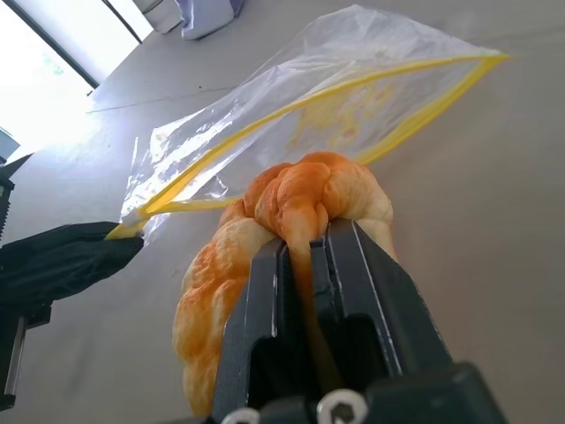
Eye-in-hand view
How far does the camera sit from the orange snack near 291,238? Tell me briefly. It's 0.087 m away.
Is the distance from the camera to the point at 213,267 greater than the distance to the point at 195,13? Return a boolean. false
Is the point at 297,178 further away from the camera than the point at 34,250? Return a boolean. false
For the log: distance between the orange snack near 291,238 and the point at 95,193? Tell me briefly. Around 0.339 m, point to point.
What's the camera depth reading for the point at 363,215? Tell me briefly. Maybe 0.100 m.
